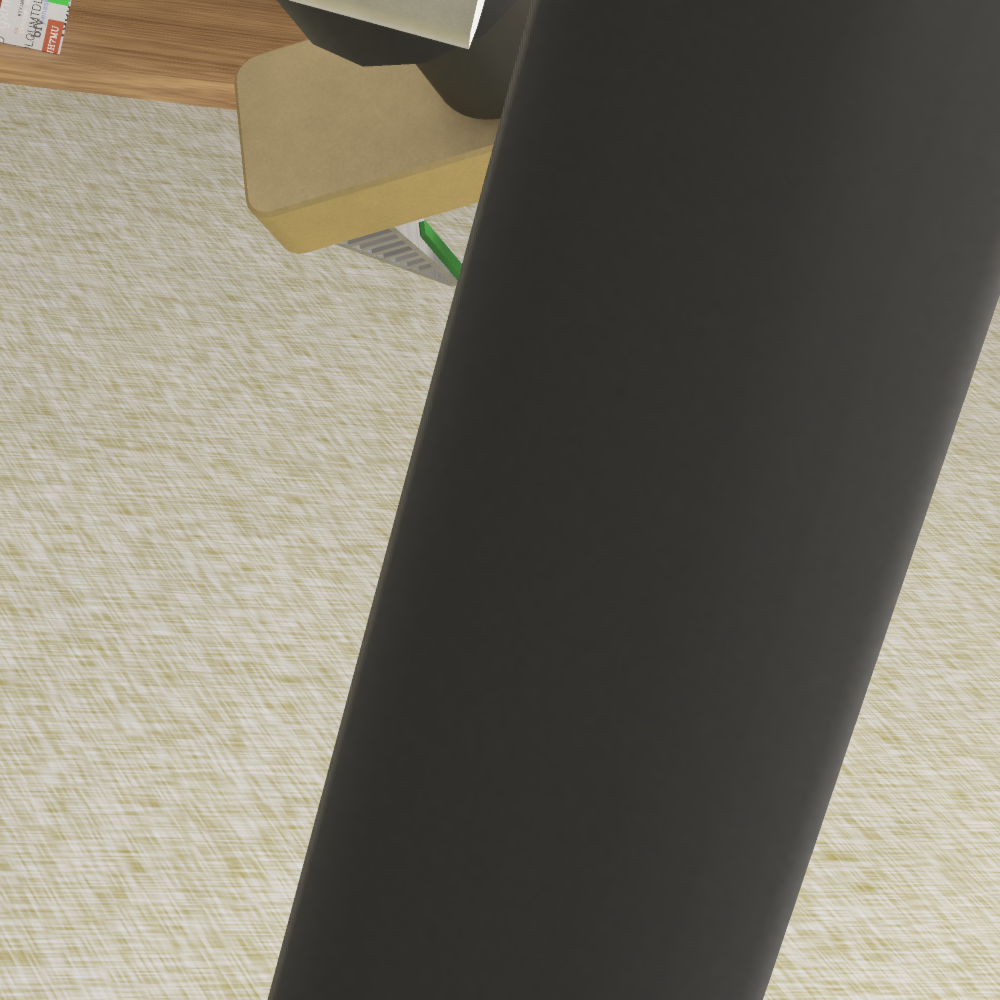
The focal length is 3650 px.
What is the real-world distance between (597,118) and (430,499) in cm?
6.9

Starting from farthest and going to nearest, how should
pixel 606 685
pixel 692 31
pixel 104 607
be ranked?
pixel 104 607, pixel 606 685, pixel 692 31

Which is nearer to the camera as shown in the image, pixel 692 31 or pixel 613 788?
pixel 692 31

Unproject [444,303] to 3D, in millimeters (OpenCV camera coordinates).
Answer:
(-29, -104, 1930)

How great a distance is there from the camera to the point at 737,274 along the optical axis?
0.492m

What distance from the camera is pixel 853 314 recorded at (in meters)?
0.496

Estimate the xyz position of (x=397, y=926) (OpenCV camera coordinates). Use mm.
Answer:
(-15, 64, 548)

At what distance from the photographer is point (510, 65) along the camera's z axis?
0.965m

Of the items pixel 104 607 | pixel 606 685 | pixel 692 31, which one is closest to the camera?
pixel 692 31

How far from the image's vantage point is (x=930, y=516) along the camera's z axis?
181.9 centimetres

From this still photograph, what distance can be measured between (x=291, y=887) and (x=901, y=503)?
800mm

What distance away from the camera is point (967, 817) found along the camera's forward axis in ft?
4.921

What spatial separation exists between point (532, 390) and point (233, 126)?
163.6 centimetres

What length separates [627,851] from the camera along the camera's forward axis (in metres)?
0.532

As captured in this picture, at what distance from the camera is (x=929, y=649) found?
1.658m

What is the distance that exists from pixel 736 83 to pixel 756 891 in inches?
5.18

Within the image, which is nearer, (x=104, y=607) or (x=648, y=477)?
(x=648, y=477)

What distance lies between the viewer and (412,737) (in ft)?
1.766

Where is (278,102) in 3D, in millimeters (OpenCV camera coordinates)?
(-62, -111, 1017)

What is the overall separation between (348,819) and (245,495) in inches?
42.07

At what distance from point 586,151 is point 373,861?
11.8cm

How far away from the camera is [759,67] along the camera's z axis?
48.0cm

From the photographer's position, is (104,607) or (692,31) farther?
(104,607)
